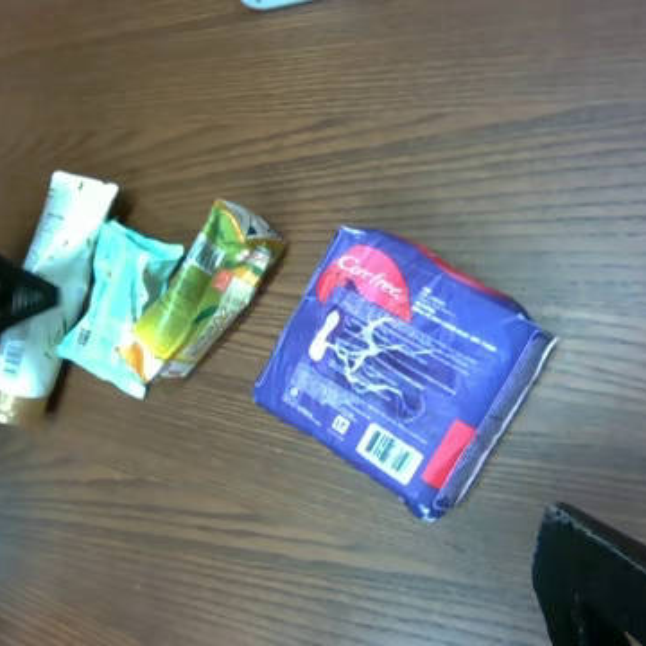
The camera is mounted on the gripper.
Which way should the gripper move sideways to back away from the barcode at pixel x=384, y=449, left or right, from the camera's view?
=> Left.
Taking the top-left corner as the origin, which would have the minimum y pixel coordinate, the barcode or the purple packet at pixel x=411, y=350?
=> The purple packet.
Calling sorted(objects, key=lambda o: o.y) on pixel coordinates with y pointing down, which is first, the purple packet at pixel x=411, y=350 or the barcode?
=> The purple packet.
